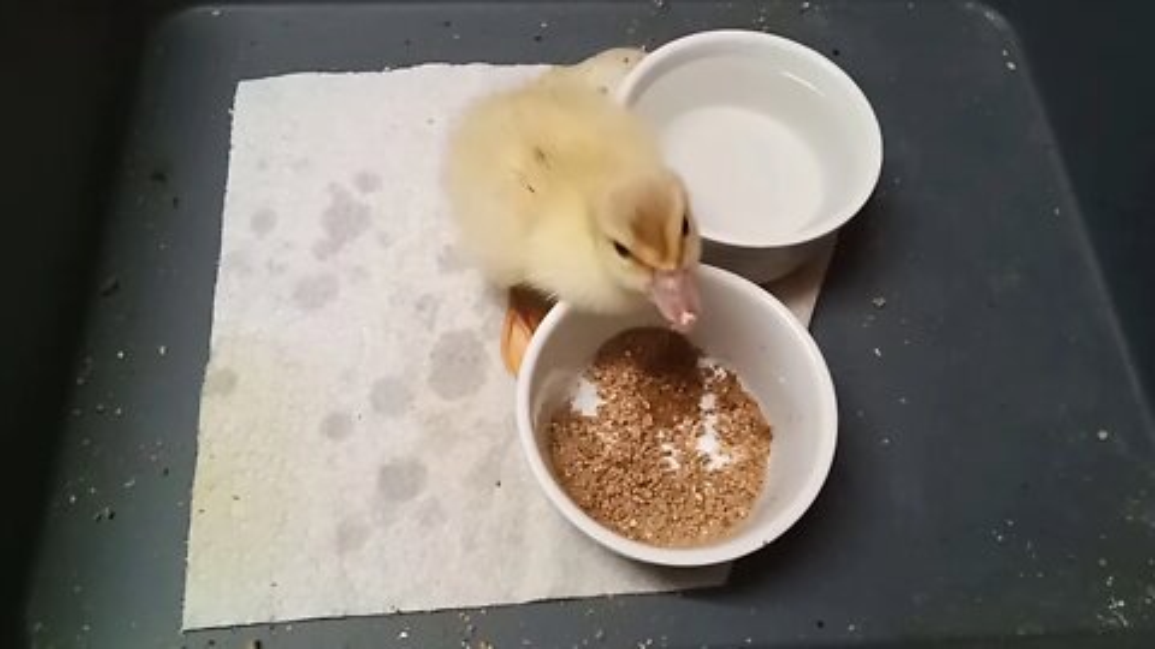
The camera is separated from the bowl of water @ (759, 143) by 847 millimetres.
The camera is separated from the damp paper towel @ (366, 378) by 809 millimetres.
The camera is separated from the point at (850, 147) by 820 millimetres.
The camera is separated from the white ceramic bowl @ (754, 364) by 785 millimetres.
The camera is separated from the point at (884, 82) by 895 millimetres.
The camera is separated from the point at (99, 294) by 835 millimetres.
